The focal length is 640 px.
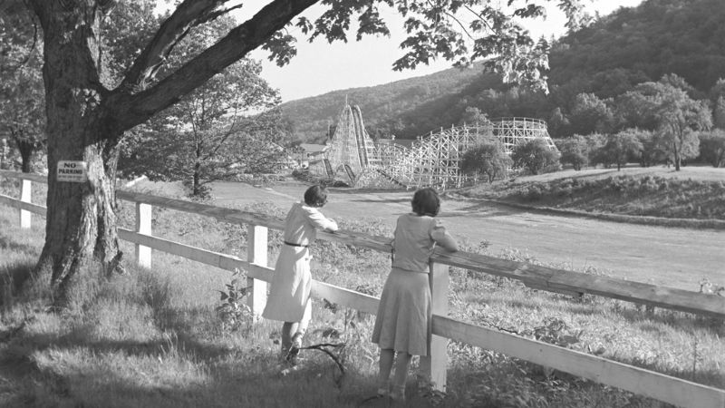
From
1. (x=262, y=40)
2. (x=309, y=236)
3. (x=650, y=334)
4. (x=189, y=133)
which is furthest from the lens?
(x=189, y=133)

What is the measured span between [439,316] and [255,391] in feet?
3.93

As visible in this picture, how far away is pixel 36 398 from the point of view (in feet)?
12.3

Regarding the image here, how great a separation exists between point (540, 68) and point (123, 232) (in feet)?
17.9

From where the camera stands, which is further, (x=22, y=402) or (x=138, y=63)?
(x=138, y=63)

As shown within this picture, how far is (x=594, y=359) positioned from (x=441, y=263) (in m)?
1.07

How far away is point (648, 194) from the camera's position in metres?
73.0

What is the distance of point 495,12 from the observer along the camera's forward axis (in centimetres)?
791

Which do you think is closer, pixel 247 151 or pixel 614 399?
pixel 614 399

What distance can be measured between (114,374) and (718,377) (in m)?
4.51

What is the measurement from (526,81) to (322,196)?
14.3ft

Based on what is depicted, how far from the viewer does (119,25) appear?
19.5 meters

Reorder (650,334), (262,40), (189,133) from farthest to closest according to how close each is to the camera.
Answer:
(189,133), (650,334), (262,40)

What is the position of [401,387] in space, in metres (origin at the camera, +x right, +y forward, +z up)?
(0.23, 3.74, -1.08)

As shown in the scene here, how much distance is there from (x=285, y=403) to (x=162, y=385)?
2.74 ft

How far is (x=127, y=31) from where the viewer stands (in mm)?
19438

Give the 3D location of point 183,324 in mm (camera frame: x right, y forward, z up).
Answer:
(-1431, 5102, -960)

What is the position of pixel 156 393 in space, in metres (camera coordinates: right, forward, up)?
(-1.22, 3.79, -1.12)

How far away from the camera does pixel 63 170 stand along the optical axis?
616cm

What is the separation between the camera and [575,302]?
1160cm

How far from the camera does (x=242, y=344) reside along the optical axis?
15.4 feet

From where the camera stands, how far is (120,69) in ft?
62.2

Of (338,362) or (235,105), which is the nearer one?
(338,362)
